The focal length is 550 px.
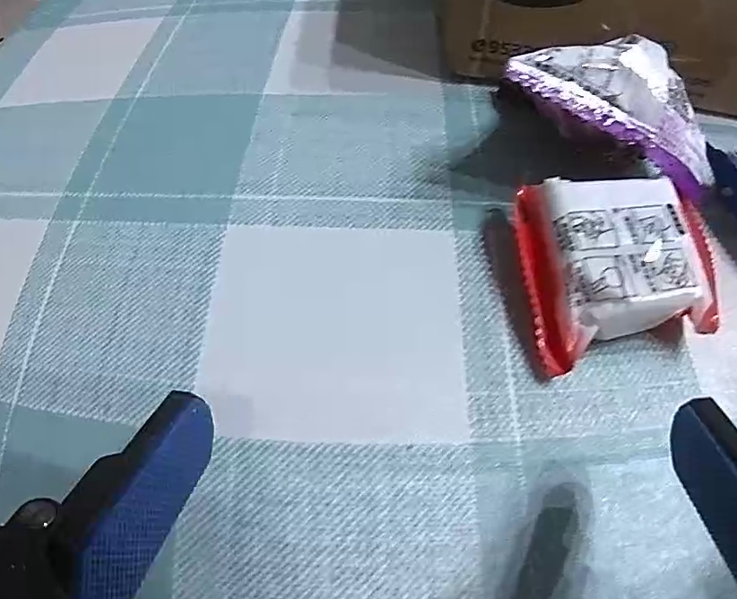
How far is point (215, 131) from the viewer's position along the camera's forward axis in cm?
20.9

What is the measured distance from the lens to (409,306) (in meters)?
0.165

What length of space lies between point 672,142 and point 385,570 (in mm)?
156

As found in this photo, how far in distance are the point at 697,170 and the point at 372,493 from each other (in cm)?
14.9

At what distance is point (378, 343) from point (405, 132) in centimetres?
9.2

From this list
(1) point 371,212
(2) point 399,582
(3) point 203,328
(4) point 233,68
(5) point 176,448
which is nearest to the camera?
(5) point 176,448

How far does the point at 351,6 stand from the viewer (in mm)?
265

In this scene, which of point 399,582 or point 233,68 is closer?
point 399,582

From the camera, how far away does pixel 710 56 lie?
0.619 feet

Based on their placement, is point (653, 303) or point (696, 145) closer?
point (653, 303)

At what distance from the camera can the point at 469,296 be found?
0.547ft

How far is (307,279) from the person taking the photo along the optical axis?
0.561 feet

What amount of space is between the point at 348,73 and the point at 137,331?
143mm

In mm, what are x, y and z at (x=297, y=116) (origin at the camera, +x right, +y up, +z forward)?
(-30, 73, 213)

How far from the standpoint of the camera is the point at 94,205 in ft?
0.618

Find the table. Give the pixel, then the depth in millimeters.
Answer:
(117, 141), 207 millimeters

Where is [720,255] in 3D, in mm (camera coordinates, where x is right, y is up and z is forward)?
(128, 14, 173)

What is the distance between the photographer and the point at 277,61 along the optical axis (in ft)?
0.773
